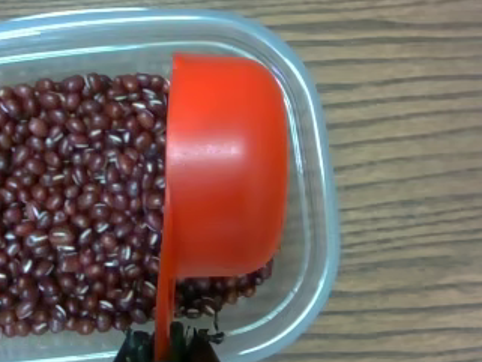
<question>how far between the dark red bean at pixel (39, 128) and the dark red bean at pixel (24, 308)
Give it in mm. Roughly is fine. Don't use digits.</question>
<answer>sixty-four millimetres</answer>
